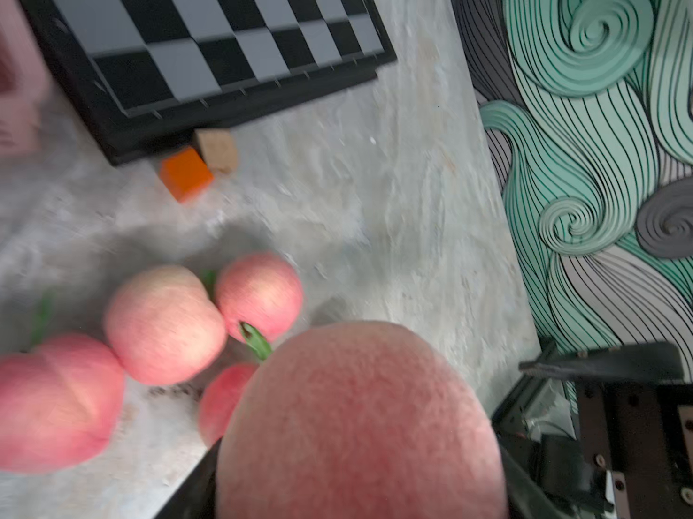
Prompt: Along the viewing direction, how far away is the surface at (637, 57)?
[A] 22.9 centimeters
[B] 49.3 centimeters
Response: B

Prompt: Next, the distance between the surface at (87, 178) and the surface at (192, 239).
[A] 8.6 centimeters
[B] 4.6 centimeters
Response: A

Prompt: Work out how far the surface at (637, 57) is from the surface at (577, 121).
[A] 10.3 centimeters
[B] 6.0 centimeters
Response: A

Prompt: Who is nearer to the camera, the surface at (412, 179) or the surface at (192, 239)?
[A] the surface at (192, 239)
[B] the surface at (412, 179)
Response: A

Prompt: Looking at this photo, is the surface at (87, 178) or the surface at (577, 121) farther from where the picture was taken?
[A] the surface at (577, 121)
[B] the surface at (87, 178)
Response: A

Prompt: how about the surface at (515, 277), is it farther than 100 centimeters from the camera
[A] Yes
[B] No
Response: B

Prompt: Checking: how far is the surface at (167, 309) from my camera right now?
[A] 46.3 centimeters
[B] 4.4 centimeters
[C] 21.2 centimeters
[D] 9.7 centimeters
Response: C

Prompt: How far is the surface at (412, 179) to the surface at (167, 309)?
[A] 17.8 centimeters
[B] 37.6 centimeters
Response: B

